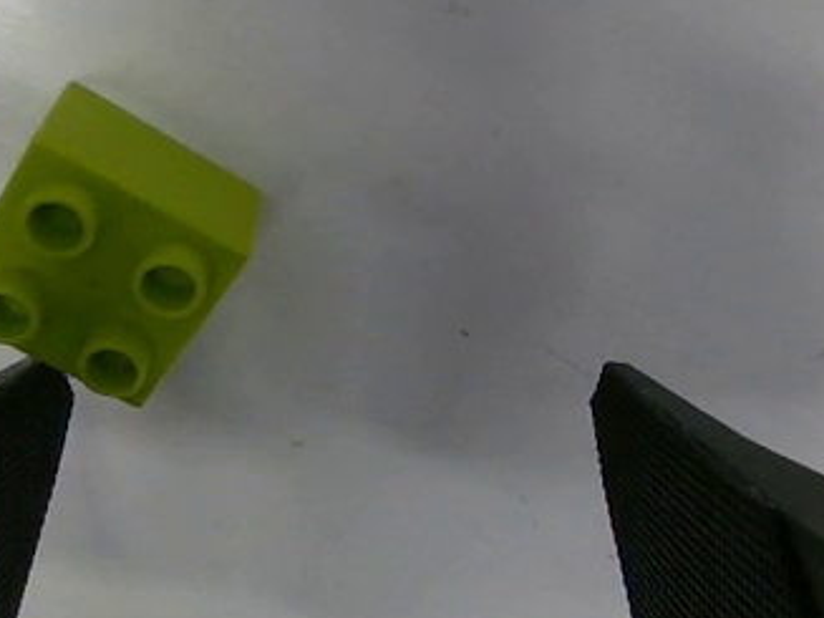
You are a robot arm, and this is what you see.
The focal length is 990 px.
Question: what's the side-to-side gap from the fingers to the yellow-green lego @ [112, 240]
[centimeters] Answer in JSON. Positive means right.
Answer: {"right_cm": -2.6}

